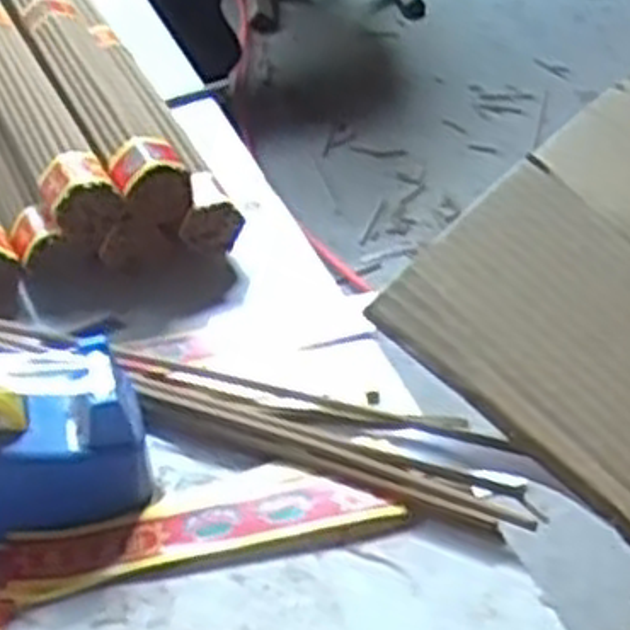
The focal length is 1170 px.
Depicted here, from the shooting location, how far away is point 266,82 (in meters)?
1.491

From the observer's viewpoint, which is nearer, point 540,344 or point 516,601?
point 516,601

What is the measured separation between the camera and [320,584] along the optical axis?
0.425m

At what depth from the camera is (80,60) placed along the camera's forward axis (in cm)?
60.0

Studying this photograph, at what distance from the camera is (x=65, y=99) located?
58.5 cm

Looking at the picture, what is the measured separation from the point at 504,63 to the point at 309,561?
1.179 metres

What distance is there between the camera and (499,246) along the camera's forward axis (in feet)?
1.606

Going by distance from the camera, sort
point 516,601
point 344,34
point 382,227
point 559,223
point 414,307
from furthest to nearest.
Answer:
1. point 344,34
2. point 382,227
3. point 559,223
4. point 414,307
5. point 516,601

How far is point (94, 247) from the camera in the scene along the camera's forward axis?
1.775 ft

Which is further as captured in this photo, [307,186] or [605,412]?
[307,186]

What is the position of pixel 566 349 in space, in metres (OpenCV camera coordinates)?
(0.102, 0.014, 0.469)

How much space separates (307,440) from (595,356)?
4.80 inches

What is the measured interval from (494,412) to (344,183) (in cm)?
91.2

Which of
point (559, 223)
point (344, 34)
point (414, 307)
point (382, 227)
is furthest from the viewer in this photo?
point (344, 34)

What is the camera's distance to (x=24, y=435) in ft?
1.402

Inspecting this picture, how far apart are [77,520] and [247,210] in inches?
8.26

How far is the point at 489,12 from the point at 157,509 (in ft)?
4.302

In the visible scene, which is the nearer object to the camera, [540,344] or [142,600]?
[142,600]

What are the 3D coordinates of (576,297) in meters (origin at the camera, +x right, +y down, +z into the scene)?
(0.110, -0.008, 0.488)

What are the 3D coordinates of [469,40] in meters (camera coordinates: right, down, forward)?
(0.208, -0.371, 1.564)

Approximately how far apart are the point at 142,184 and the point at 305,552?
18.9 centimetres

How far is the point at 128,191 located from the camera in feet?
1.728

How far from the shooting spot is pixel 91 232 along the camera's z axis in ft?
1.751
